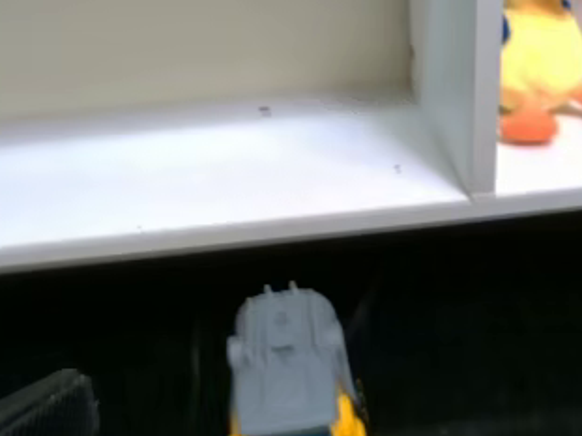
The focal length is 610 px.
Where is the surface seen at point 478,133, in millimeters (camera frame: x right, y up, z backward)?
(93, 42, -294)

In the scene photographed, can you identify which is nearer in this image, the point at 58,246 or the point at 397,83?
the point at 58,246

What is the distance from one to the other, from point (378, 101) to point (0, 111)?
0.296 metres

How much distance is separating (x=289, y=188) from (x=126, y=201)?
0.300ft

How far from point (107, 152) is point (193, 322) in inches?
5.04

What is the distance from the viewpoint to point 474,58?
280 millimetres

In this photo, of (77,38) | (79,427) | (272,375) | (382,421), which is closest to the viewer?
(79,427)

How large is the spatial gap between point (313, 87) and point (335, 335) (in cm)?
27.0

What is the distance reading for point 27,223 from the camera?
0.339 meters

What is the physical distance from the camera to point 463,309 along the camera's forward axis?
0.366 meters

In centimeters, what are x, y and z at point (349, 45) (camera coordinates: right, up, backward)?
(4.7, 13.5, -47.5)

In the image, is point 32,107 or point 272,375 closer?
point 272,375

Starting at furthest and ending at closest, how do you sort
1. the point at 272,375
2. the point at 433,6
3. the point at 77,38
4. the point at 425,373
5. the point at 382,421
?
1. the point at 77,38
2. the point at 433,6
3. the point at 425,373
4. the point at 382,421
5. the point at 272,375

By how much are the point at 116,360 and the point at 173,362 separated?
3.5cm

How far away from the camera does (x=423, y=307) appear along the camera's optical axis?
37.2cm

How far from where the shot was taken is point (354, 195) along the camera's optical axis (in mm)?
327

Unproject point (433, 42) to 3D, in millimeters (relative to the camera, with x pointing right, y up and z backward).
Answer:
(88, 108, -367)

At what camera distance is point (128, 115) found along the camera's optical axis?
1.571ft

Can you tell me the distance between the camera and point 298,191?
13.31 inches

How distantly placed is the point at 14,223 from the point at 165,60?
195 millimetres

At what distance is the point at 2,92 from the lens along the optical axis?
0.493 metres

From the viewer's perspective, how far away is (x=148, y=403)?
0.333 m

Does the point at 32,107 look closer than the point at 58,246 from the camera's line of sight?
No
